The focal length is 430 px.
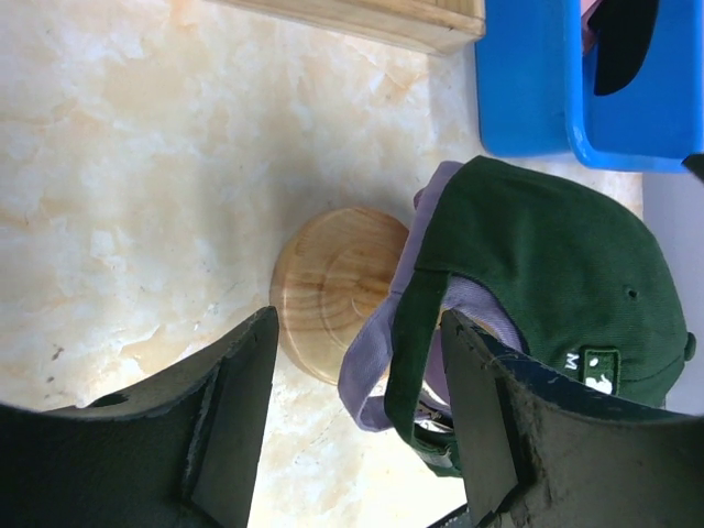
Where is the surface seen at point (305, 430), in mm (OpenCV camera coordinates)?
(-44, 139, 360)

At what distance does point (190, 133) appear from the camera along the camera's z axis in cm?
30.1

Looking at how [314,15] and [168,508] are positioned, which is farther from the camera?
[314,15]

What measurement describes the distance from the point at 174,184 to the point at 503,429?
10.88 inches

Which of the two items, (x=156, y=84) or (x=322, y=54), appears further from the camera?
(x=322, y=54)

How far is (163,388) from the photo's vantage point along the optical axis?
81 mm

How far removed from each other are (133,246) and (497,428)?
0.27 m

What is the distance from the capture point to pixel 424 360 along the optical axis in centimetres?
16.4

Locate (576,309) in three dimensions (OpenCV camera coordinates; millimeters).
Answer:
(88, 18, 172)

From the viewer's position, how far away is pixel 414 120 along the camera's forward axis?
42.1cm

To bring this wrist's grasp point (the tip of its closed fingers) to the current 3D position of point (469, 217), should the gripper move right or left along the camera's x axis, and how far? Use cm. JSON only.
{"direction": "right", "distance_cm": 4.8}

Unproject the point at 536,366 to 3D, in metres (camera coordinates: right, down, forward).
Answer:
(0.039, 0.022, 0.094)

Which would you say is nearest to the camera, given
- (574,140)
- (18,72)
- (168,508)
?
(168,508)

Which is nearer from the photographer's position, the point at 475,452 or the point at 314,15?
the point at 475,452

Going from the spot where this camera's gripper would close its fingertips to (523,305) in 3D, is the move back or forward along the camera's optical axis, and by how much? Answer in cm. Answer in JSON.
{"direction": "forward", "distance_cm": 2.1}

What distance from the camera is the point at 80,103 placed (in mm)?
262

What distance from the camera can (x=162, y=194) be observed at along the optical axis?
0.29 meters

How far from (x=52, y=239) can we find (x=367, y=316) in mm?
227

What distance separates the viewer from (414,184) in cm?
42.3

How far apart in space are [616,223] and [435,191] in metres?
0.08

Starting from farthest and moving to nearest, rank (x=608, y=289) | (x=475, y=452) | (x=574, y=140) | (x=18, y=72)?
(x=574, y=140) → (x=18, y=72) → (x=608, y=289) → (x=475, y=452)

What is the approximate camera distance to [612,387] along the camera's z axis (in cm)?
17.0

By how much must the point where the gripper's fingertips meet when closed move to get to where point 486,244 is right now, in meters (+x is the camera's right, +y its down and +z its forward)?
(0.053, -0.027, 0.029)

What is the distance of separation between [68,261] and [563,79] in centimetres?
40.2

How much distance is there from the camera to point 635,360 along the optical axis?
6.77 inches

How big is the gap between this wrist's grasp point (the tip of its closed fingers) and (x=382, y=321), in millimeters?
23

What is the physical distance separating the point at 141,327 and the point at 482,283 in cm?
22.8
